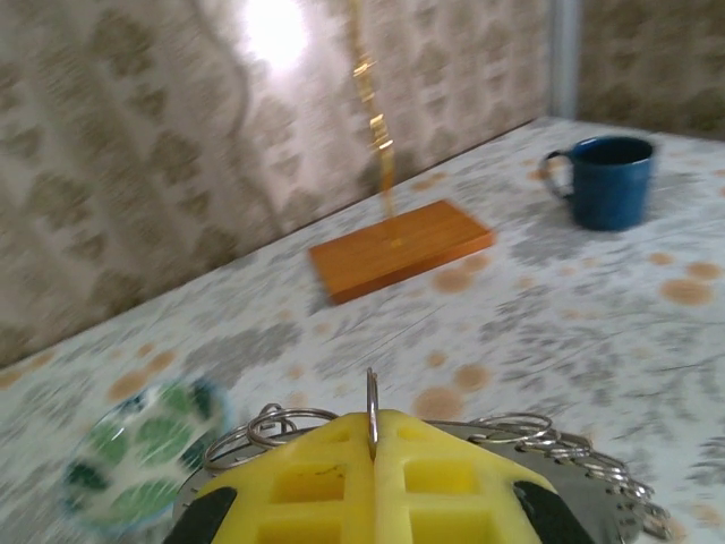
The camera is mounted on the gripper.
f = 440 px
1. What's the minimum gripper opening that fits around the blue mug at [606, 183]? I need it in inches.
4.8 inches
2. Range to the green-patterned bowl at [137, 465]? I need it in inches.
13.9 inches
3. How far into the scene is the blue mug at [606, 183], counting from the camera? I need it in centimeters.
47.0 centimeters
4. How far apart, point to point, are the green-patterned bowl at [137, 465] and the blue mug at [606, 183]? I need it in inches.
20.6 inches
